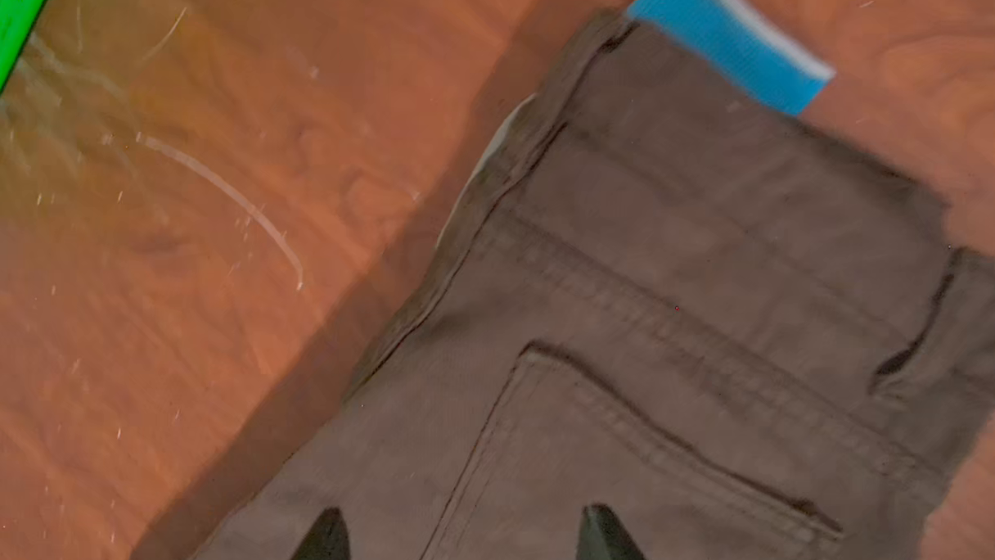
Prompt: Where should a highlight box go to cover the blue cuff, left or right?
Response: right

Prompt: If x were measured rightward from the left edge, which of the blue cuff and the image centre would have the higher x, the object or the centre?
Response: the object

